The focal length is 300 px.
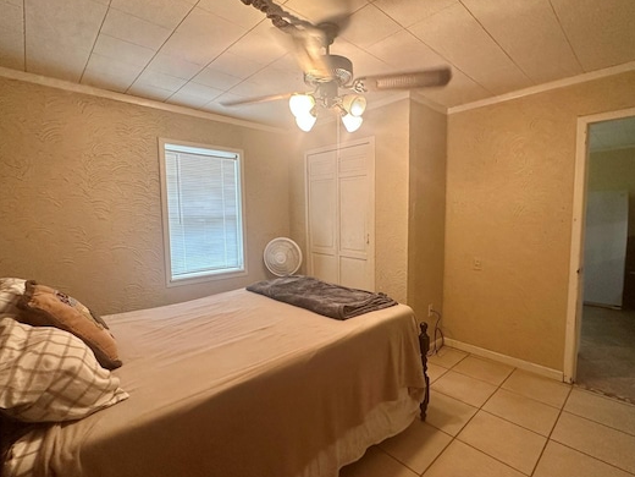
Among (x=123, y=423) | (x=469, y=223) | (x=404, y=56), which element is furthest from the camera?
(x=469, y=223)

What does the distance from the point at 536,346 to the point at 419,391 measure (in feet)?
4.66

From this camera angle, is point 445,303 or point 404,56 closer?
point 404,56

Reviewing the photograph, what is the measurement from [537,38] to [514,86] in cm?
79

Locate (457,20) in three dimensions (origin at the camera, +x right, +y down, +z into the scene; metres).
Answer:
(0.77, -1.20, 1.66)

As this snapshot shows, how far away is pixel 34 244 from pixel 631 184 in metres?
7.24

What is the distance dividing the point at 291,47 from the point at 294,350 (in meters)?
1.74

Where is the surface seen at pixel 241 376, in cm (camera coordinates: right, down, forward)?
(-32, 59, 131)

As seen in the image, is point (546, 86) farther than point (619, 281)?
No

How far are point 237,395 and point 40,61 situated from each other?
2617 mm

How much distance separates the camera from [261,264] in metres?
3.78

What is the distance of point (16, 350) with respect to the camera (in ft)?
3.40

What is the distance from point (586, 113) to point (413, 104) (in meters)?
1.34

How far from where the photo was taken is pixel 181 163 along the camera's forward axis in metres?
3.25

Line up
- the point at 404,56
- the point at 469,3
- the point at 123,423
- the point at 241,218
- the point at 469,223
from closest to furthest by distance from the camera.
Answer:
the point at 123,423, the point at 469,3, the point at 404,56, the point at 469,223, the point at 241,218

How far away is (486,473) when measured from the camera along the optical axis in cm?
166

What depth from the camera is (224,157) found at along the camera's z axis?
3529 millimetres

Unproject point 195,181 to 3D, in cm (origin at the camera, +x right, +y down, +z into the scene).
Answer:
(-131, -61, 335)

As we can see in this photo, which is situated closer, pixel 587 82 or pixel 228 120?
pixel 587 82

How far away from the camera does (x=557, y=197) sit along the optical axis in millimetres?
2508

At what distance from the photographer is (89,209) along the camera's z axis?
2.66 metres

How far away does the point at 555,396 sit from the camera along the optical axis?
2.32 metres

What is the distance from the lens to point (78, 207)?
2.61m
